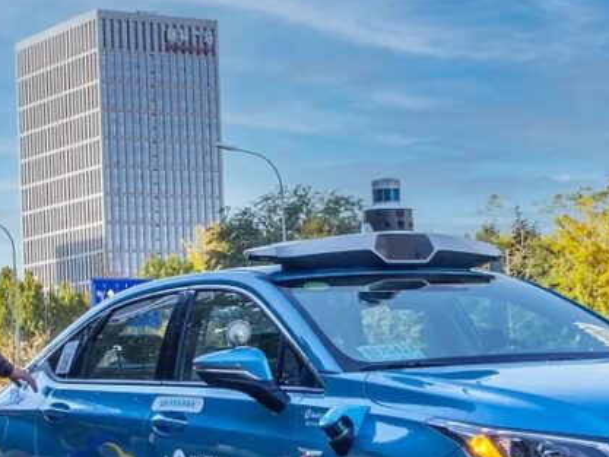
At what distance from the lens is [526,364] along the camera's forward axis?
22.0ft

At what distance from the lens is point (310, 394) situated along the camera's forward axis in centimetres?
668

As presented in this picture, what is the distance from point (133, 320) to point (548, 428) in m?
2.93

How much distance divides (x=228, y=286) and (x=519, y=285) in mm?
1265

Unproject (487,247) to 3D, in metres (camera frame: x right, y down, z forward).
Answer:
(0.82, 0.09, 7.86)

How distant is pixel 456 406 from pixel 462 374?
1.42 ft

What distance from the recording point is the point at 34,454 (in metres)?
8.41

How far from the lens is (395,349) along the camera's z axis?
681 cm

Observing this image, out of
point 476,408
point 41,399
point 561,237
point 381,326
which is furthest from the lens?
point 561,237

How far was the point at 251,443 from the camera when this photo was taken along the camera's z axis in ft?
22.5

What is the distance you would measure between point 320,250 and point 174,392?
0.88 m

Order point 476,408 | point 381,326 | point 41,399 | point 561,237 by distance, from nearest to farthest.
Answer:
point 476,408
point 381,326
point 41,399
point 561,237

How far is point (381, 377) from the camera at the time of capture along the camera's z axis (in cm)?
645

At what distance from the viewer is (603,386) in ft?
20.1

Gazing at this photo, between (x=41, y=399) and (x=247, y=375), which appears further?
(x=41, y=399)

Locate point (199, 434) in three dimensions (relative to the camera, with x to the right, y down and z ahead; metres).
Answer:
(-0.43, 0.84, 7.20)

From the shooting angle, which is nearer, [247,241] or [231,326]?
[231,326]

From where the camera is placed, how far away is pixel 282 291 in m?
7.27

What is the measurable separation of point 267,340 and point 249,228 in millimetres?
55956

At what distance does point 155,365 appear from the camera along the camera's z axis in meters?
7.87

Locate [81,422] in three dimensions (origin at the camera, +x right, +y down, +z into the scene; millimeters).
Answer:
(-1022, 890, 8078)

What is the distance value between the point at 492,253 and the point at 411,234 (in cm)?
56

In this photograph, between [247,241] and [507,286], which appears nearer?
[507,286]
